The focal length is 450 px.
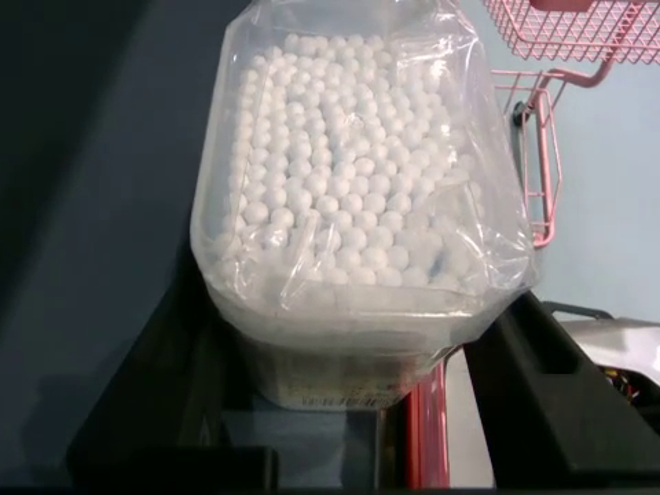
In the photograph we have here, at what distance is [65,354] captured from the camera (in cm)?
14.9

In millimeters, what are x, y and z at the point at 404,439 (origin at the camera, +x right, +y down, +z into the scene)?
(23, 61, 145)

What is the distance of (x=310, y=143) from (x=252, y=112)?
1.6 cm

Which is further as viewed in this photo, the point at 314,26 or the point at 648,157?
the point at 648,157

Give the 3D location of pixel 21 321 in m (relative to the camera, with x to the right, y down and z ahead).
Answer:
(-0.109, 0.026, 0.153)

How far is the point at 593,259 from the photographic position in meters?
1.237

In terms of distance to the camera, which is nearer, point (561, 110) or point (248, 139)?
point (248, 139)

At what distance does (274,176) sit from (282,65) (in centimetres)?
3.3

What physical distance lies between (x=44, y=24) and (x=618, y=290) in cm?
133.0

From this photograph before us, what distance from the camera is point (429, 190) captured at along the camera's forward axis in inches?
3.87

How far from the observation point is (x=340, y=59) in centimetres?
11.3

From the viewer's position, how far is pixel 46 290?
6.28 inches

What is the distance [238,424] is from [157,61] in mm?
179

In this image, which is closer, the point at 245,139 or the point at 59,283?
the point at 245,139

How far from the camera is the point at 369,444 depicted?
0.465 ft

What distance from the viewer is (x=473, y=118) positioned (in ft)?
0.357

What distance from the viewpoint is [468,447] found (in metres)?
0.153

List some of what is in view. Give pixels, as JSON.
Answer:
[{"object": "pink cart", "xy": [596, 33]}]
